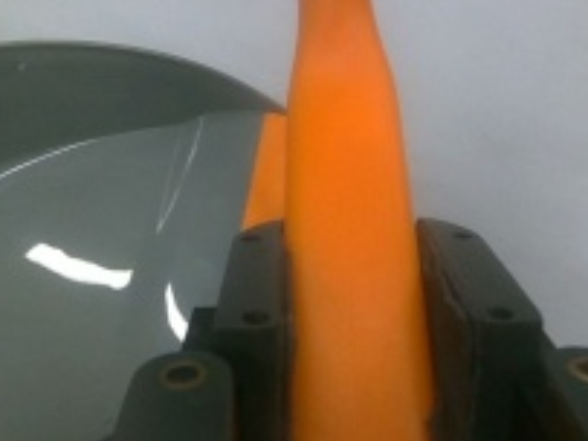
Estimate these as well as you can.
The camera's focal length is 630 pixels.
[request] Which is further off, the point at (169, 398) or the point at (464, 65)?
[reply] the point at (464, 65)
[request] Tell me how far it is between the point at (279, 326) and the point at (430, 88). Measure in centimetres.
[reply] 15.0 centimeters
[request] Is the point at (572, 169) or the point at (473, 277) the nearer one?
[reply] the point at (473, 277)
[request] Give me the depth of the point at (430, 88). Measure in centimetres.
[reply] 20.8 centimeters
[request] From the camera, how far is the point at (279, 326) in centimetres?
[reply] 7.7 centimeters
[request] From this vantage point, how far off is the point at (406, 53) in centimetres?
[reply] 21.6 centimeters
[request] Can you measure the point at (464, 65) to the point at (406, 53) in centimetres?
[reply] 2.0 centimeters
